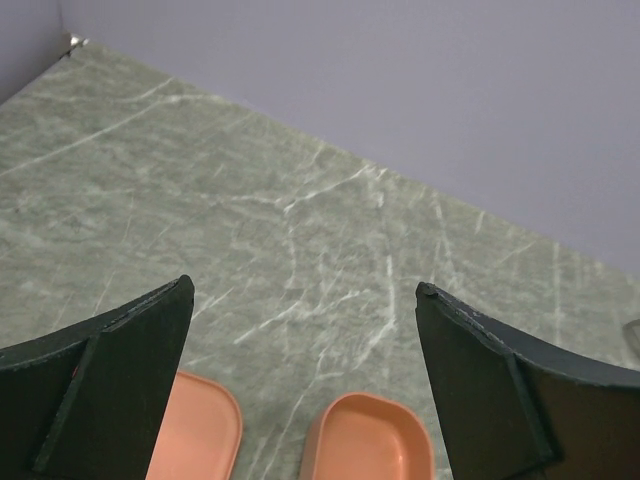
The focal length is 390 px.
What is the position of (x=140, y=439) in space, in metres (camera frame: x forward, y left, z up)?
(0.107, 0.049, -0.054)

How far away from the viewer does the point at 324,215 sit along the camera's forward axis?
49.6 cm

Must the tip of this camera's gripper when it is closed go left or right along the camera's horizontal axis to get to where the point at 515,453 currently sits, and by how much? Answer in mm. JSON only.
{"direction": "right", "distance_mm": 44}

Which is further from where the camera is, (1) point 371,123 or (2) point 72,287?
(1) point 371,123

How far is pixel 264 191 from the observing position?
0.481 m

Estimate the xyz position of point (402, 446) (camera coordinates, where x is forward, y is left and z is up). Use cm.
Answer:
(35.4, -7.6, -18.6)

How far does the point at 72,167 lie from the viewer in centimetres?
40.2

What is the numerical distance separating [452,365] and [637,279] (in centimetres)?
78.7

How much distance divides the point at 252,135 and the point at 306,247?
18.6cm

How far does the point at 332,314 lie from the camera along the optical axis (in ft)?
1.369

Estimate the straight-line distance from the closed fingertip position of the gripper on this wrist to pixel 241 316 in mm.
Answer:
244

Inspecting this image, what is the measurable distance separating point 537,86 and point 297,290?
1.271 ft

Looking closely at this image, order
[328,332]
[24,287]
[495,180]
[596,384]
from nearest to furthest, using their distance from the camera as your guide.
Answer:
[596,384] → [24,287] → [328,332] → [495,180]

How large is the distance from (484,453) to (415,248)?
445mm

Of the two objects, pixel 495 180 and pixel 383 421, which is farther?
pixel 495 180

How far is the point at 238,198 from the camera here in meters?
0.460

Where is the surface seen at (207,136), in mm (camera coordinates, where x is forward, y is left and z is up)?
(499, 142, 136)

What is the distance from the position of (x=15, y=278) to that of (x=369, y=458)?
0.338 meters

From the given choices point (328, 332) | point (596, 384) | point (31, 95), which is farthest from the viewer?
point (31, 95)

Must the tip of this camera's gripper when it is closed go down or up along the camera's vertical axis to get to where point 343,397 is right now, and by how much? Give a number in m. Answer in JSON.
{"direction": "down", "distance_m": 0.112}

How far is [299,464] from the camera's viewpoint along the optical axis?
0.323 meters

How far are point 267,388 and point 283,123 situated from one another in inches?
14.82

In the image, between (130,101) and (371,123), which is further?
(371,123)

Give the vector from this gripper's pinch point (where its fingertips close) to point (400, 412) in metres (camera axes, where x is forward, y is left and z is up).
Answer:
(0.195, -0.078, -0.132)

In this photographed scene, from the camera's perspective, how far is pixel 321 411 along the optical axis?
325 millimetres

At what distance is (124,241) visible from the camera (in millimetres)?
377

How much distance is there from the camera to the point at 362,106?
537 millimetres
